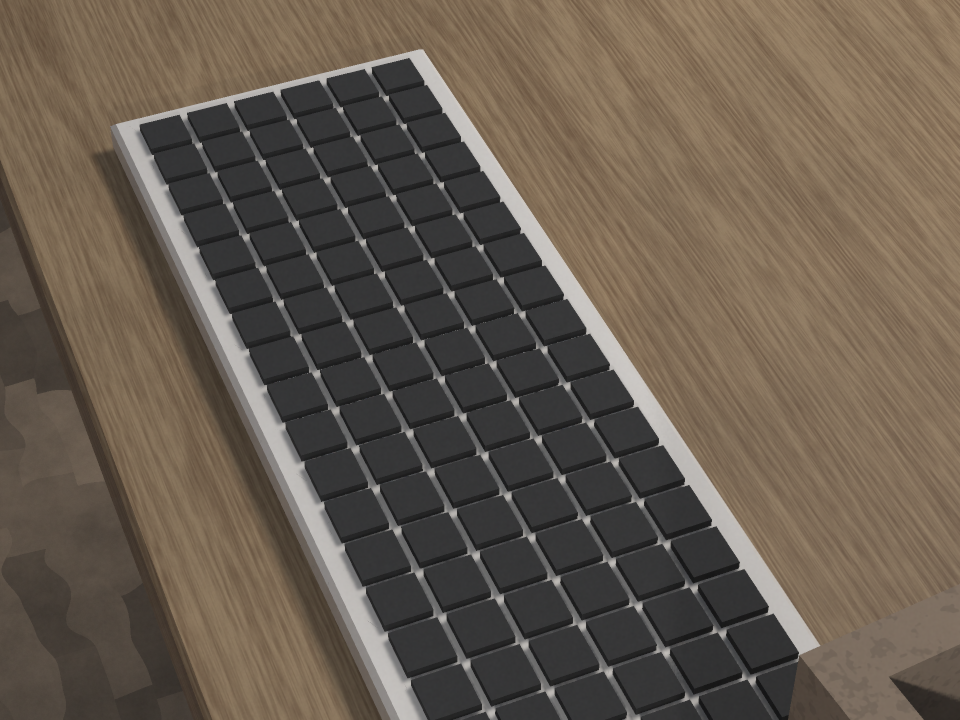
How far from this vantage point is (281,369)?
0.727 m

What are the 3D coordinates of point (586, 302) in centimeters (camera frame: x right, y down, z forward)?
(3.8, -2.0, 75.6)

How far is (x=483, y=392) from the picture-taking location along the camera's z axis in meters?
0.720

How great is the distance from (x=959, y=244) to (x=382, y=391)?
0.231 m

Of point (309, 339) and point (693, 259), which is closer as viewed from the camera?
point (309, 339)

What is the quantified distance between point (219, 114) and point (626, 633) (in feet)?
0.952

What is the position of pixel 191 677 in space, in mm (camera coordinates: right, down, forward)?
(-88, 97, 658)

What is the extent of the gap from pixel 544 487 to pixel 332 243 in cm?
14.0

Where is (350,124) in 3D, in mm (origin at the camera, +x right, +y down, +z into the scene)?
(-50, -91, 827)

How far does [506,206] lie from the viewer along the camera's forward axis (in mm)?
788

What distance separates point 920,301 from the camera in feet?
2.551

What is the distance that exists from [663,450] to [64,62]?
0.327 m

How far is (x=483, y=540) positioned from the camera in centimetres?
67.4

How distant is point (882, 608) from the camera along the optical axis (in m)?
0.676

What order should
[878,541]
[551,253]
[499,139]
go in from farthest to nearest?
[499,139] → [551,253] → [878,541]

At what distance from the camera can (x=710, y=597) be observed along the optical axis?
0.657 meters

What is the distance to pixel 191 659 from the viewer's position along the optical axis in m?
0.661

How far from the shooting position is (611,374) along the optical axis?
726 mm

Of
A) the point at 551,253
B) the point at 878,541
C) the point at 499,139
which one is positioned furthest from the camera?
the point at 499,139

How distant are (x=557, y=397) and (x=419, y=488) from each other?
6.1 cm

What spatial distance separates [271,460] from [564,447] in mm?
96

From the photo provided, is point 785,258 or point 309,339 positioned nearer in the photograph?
point 309,339

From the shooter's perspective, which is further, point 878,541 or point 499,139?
point 499,139
